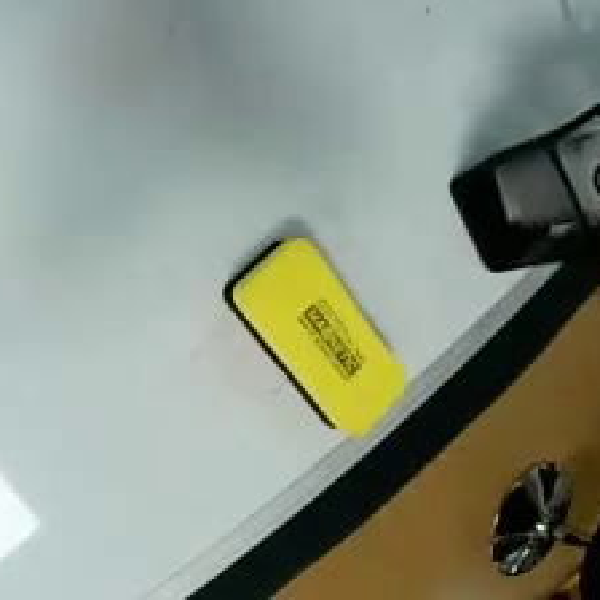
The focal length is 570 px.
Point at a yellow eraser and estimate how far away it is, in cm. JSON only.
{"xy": [290, 298], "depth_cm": 28.5}
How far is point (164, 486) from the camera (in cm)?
28.4
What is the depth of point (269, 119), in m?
0.305
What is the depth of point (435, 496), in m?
1.373
